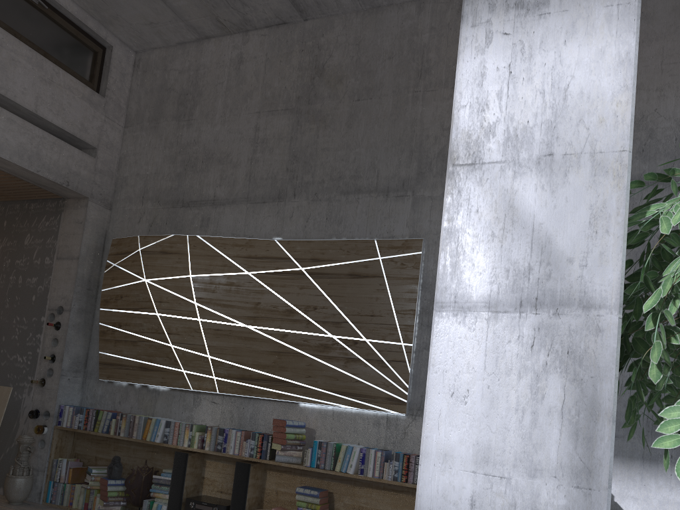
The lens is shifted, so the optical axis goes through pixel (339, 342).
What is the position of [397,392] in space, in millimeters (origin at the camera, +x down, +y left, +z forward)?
(417, -485, 4920)

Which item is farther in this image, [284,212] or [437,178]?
[284,212]

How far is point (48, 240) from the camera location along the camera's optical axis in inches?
254

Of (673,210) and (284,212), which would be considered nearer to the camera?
(673,210)

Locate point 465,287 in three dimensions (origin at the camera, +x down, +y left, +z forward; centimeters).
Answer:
(-13, -30, 137)

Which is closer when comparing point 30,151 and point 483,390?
point 483,390

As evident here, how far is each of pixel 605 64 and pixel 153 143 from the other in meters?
6.01

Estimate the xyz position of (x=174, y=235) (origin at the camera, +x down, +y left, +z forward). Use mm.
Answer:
(-1069, 1644, 5802)

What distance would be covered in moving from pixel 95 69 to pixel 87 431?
391 centimetres

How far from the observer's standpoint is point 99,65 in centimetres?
641

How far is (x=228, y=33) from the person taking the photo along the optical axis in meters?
6.21

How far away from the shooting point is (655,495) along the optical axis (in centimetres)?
409

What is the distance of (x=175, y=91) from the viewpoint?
21.1ft

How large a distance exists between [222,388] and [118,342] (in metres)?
1.33

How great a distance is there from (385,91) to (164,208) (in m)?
2.62

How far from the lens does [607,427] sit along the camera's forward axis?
121 cm

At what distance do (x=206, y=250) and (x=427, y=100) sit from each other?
248cm

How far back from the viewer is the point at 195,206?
6.10 m

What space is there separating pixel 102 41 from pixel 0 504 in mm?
5003

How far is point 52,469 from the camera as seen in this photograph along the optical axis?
5.99m

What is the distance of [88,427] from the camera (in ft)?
19.3

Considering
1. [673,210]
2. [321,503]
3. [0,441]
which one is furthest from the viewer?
[0,441]

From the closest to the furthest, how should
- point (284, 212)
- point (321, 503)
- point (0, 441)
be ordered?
point (321, 503)
point (284, 212)
point (0, 441)
